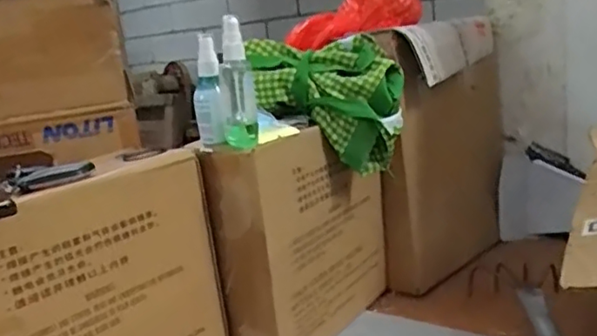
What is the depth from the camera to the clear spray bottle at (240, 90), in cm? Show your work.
Edges: (230, 14), (243, 149)
True size across the view ~ 14.3 cm
Apparent size = sqrt((243 - 230)**2 + (149 - 14)**2) = 136 px
Focal length ~ 610 px
Distance from the camera = focal length * true size / apparent size = 610 * 14.3 / 136 = 64.1 cm
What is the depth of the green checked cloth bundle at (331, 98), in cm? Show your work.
Edges: (254, 82), (404, 82)
True size across the view ~ 18.5 cm
Apparent size = 404 - 254 = 150 px
Distance from the camera = focal length * true size / apparent size = 610 * 18.5 / 150 = 75.2 cm
